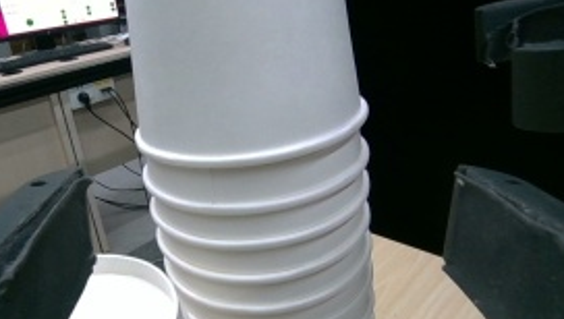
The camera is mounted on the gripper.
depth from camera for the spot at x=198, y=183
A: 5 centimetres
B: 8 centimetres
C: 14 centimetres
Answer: C
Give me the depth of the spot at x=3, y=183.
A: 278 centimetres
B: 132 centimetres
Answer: B
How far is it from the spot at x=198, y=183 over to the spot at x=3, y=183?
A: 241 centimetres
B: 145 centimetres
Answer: B
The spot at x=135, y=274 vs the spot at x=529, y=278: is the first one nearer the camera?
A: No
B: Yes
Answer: A
